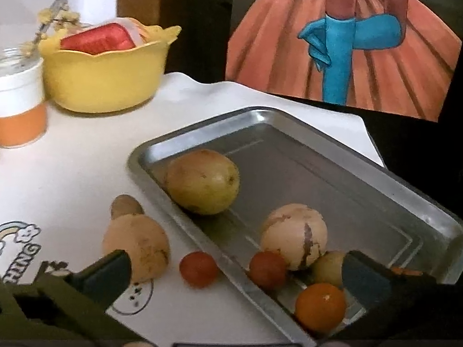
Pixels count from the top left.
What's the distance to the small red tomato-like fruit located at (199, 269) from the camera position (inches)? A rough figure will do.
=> Approx. 8 inches
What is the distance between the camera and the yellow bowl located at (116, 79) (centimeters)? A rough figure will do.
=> Approx. 37 centimeters
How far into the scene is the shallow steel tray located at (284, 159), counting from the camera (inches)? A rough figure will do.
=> Approx. 14 inches
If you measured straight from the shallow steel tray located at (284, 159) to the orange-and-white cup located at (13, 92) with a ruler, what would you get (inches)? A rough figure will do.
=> Approx. 12 inches
